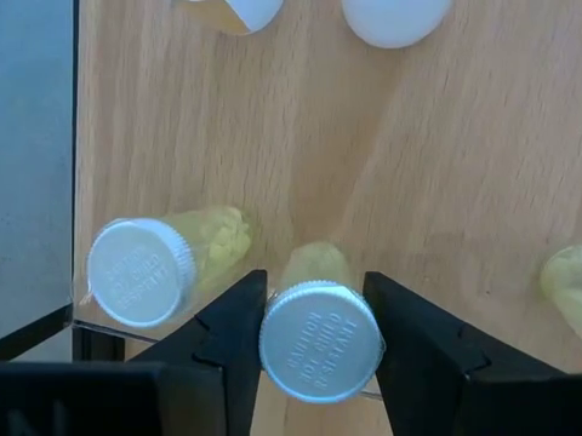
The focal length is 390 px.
[request] Which direction should the gripper move sideways to line up with the yellowish bottle @ (160, 258)?
1) right
2) left
[reply] 2
[request] hey, is the gripper to the right of the white cap @ (141, 271) right now?
1) Yes
2) No
[reply] 1
